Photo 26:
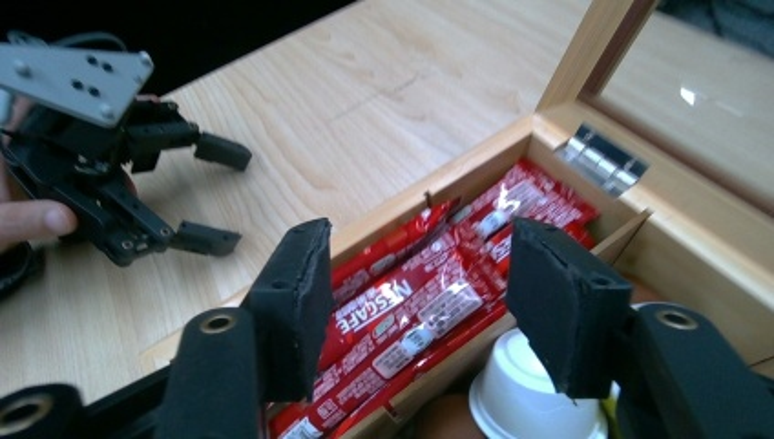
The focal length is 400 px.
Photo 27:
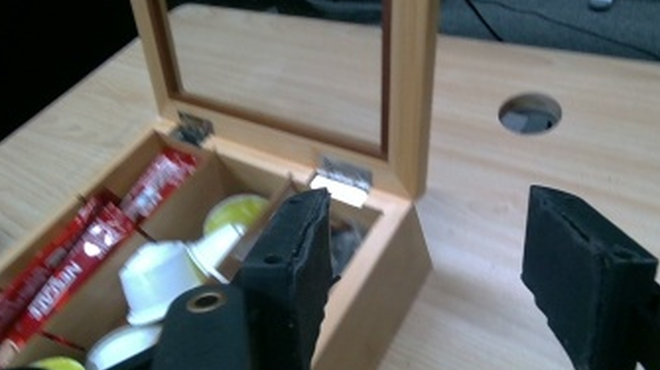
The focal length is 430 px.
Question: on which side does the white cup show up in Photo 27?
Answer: Left

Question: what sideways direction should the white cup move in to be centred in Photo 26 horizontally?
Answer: Left

